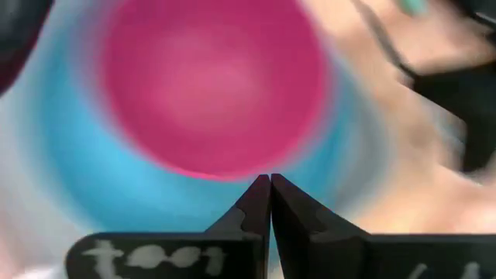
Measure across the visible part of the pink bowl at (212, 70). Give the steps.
Real size ≈ 14.8 cm
Edges: (103, 89), (328, 89)
Size in the image = 328 - 103 = 225 px
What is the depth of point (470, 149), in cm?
17.4
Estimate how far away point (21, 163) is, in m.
0.186
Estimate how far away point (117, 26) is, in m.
0.158
